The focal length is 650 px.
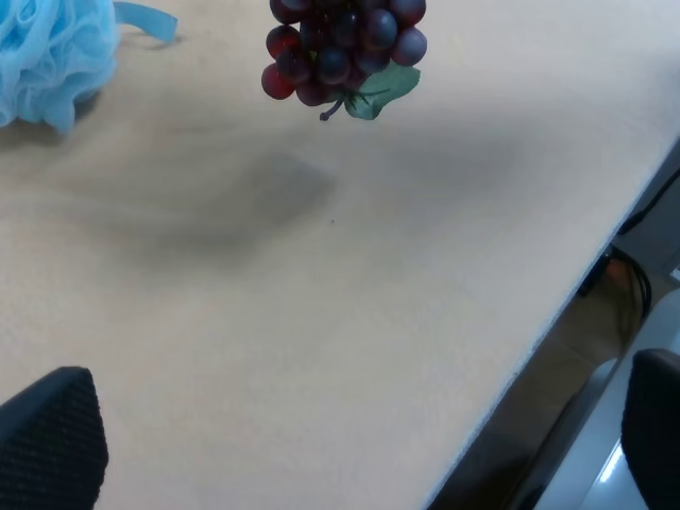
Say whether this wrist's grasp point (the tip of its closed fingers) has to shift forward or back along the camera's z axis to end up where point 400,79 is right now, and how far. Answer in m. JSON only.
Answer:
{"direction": "forward", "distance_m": 0.213}

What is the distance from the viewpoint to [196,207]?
431 mm

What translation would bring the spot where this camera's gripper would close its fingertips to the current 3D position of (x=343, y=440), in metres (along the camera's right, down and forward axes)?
(-0.003, 0.072, 0.234)

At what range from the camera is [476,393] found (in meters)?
0.372

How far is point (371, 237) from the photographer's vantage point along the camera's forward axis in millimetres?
425

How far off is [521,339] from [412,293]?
70 millimetres

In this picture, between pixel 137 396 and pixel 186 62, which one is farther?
pixel 186 62

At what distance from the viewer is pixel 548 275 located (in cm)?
41.7

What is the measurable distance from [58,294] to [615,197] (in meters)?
0.370

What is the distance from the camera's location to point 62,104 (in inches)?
17.26

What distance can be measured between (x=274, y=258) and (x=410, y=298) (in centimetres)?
9.0

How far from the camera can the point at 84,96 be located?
1.499 ft

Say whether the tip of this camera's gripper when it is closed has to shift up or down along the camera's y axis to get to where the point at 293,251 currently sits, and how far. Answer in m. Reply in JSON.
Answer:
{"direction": "up", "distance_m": 0.031}

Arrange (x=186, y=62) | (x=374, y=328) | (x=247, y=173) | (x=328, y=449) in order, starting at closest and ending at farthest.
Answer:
(x=328, y=449) → (x=374, y=328) → (x=247, y=173) → (x=186, y=62)

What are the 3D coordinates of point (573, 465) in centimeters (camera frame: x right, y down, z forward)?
(18.4, 16.7, 52.2)

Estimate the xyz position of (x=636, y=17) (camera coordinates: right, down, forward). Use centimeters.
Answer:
(25.0, -20.4, 55.7)

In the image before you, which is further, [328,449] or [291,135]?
[291,135]

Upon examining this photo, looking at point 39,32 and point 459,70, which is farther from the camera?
point 459,70

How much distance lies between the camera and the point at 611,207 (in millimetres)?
448

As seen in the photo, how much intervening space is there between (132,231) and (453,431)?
0.234 metres

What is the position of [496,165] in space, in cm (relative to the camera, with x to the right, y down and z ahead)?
(11.0, -6.5, 46.3)

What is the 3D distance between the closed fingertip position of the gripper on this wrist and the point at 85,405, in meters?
0.049

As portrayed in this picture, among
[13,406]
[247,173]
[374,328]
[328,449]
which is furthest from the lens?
[247,173]

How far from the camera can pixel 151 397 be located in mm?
361

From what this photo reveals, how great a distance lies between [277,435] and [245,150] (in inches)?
8.07

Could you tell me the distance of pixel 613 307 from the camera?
105.6cm

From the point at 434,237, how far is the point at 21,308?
0.842 ft
